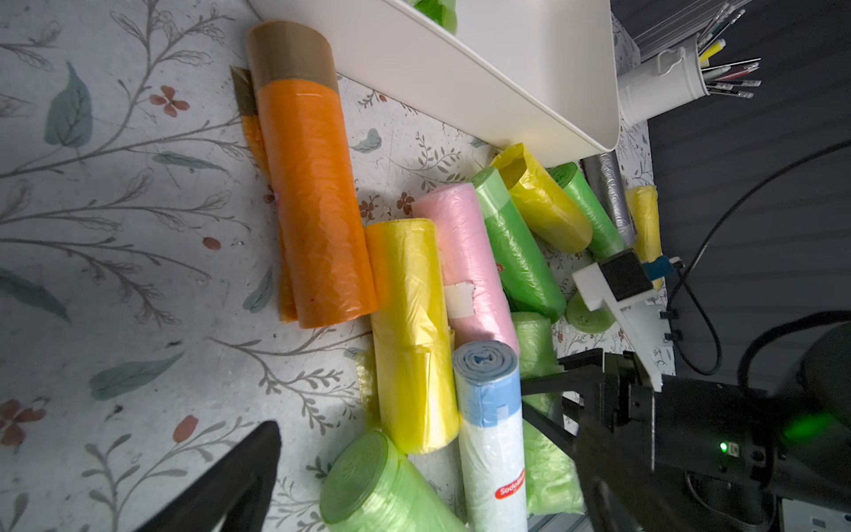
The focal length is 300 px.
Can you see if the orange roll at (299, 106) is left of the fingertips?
Yes.
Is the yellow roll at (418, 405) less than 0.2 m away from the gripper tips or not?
Yes.
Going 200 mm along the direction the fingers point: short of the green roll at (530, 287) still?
No.
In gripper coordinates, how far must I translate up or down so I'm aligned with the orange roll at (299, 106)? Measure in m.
Up: 0.087 m.
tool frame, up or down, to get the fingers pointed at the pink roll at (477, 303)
Down.
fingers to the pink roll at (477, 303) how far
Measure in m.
0.122 m.
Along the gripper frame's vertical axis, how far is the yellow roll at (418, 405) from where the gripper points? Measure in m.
Down: 0.057 m.
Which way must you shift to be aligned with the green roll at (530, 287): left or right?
Right.
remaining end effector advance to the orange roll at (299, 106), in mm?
105 mm.
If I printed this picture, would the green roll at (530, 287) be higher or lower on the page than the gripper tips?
Higher.
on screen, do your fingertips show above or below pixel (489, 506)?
Above.
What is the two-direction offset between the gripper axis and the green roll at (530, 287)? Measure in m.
Right: 0.093 m, down: 0.047 m.
